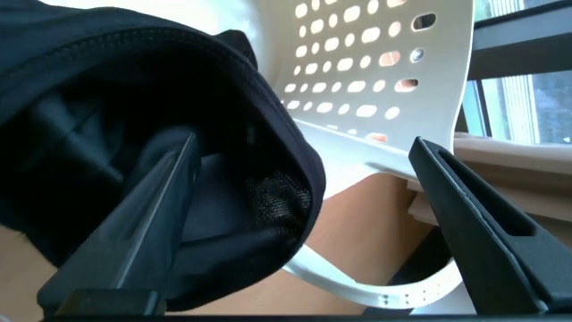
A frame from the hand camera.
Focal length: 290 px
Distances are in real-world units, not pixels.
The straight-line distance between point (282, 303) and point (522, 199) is fifty-one centimetres.
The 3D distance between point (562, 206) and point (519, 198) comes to six centimetres.
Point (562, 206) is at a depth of fifty-one centimetres.
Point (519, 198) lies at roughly fifty-six centimetres from the camera.
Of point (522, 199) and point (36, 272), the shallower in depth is point (36, 272).
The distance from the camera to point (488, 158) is fifty-three centimetres.
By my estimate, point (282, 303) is fifty-one centimetres from the camera.
